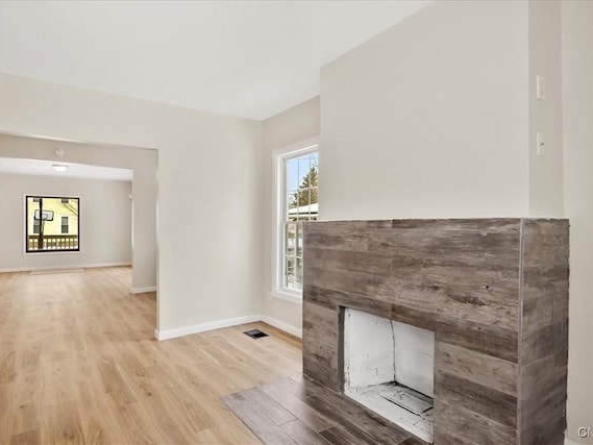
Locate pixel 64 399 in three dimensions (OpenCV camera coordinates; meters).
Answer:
(-1.75, 1.34, 2.59)

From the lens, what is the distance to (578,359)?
1954 mm

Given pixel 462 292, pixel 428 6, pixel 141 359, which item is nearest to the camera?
pixel 462 292

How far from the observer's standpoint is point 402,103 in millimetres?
2430

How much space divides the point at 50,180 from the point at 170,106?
25.1 ft

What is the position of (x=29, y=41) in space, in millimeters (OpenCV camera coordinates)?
(-2010, -1365, 2582)

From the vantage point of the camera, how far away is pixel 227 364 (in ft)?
10.8

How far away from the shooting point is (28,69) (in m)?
3.02

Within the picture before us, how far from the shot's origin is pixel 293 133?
13.7 feet

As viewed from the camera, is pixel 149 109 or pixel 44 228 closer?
pixel 149 109

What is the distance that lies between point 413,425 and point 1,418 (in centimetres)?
275

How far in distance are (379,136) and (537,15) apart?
1069 mm

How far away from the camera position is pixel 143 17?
2321 millimetres

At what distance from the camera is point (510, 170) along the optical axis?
73.5 inches

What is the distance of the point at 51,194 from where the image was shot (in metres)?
9.49

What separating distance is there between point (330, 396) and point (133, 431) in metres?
1.37

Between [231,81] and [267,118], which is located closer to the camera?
[231,81]

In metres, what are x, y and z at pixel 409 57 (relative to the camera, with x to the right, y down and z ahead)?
(0.76, -1.12, 2.40)

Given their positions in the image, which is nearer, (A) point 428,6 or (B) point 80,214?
(A) point 428,6

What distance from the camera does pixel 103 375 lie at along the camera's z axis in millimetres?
3009

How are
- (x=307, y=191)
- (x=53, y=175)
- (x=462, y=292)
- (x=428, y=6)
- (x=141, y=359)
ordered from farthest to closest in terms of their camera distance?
(x=53, y=175) > (x=307, y=191) > (x=141, y=359) > (x=428, y=6) > (x=462, y=292)

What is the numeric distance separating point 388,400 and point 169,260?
2730 mm

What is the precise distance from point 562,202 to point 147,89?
359 centimetres
